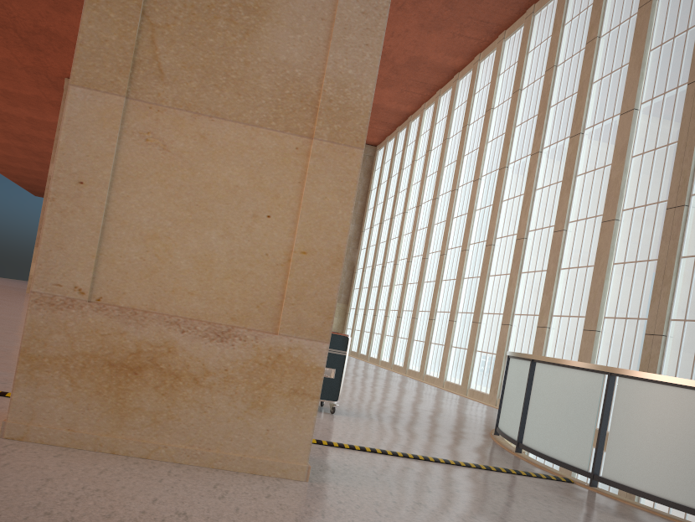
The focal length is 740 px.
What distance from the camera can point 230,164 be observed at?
7.64 metres

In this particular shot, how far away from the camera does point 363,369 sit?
32544 mm

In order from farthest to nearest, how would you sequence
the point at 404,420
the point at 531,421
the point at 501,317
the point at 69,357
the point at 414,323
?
1. the point at 414,323
2. the point at 501,317
3. the point at 404,420
4. the point at 531,421
5. the point at 69,357

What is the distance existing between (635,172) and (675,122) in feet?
6.56

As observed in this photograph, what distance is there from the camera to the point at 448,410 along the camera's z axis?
1949cm

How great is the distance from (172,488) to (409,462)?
4.45 m

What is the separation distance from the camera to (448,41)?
39689 millimetres

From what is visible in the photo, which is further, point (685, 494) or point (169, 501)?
point (685, 494)

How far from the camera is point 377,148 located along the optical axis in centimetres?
6332

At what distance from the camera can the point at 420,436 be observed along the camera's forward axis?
507 inches

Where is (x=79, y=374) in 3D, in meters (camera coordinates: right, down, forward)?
(-2.65, 1.12, 7.20)

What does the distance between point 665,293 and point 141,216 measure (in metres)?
16.5

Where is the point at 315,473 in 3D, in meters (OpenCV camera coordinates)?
(-0.35, 2.35, 8.04)

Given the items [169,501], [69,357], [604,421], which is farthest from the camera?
[604,421]

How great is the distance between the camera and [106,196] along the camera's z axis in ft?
24.1

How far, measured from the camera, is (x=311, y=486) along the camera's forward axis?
290 inches

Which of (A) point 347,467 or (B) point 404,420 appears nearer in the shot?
(A) point 347,467

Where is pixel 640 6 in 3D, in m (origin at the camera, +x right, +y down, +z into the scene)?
(9.39, -8.12, 24.64)

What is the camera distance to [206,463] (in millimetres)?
7356

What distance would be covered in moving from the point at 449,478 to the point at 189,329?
4016mm

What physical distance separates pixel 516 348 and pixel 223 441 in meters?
22.8

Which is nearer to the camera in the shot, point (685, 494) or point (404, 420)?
point (685, 494)

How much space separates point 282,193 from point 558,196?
864 inches
